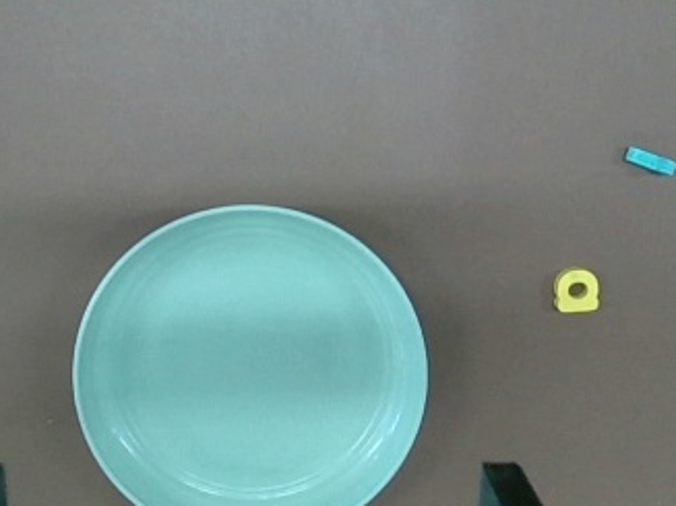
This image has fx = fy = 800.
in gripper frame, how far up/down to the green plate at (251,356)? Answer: down 67mm
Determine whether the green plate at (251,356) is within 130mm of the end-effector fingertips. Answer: no
